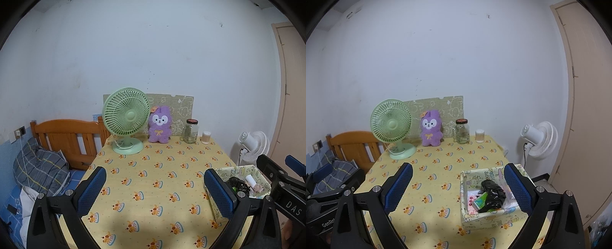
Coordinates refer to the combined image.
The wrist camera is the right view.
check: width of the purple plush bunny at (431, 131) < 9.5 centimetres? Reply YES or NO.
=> NO.
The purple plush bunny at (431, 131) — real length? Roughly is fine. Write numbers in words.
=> Twenty-two centimetres.
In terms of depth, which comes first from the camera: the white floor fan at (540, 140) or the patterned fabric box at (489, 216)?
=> The patterned fabric box.
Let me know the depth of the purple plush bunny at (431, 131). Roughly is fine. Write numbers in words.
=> Sixty-nine centimetres.
